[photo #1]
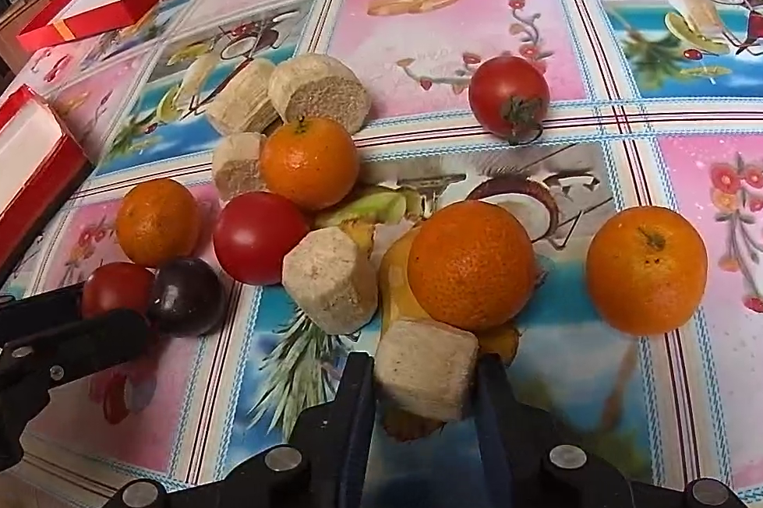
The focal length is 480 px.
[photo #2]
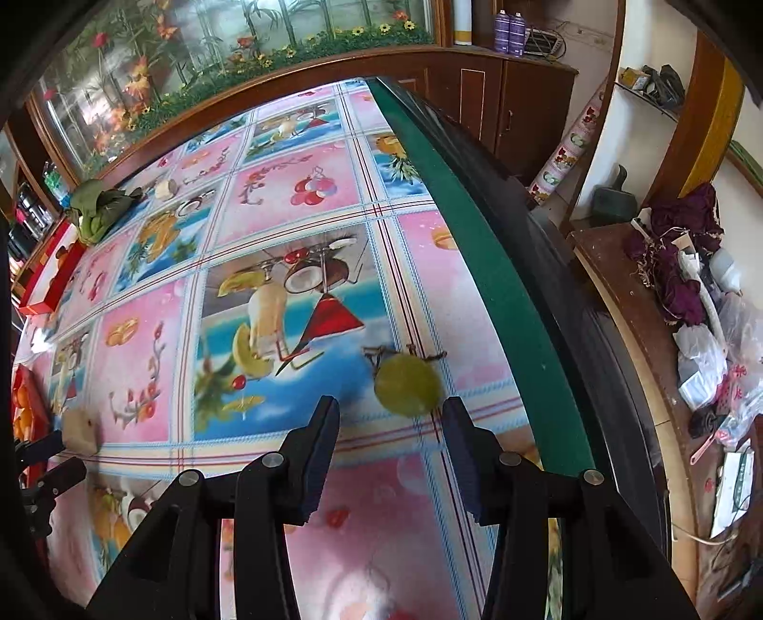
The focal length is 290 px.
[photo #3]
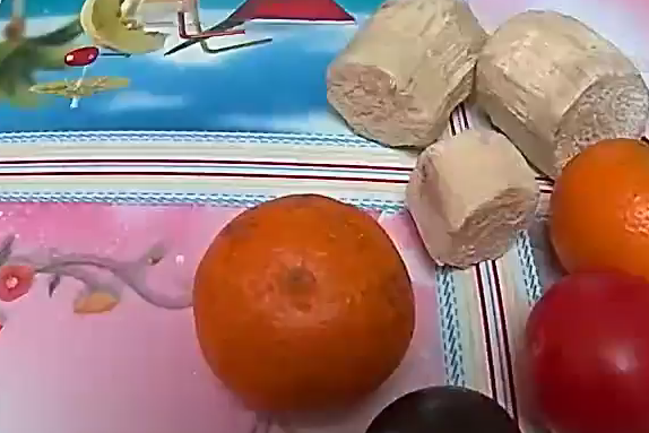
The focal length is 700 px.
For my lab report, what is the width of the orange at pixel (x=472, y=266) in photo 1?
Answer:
1.4 inches
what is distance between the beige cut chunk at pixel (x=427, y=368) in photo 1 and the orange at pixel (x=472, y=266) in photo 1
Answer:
1.1 inches
